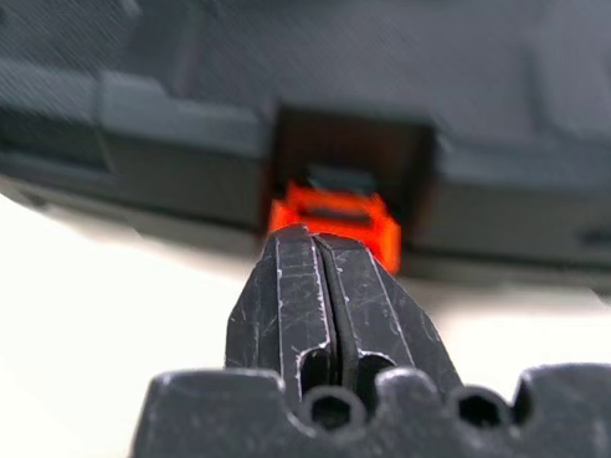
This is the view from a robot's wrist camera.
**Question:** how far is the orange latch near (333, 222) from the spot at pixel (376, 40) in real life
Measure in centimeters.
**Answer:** I'd say 4.5 centimeters.

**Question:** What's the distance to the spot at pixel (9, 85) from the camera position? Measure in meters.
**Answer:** Depth: 0.111 meters.

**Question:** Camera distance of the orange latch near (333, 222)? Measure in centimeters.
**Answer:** 12.0 centimeters from the camera.

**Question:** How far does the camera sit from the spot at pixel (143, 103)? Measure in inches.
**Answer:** The spot at pixel (143, 103) sits about 4.3 inches away.

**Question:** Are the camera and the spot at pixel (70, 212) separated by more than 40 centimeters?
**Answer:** no

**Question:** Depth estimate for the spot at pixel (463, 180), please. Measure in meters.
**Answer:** Approximately 0.108 meters.

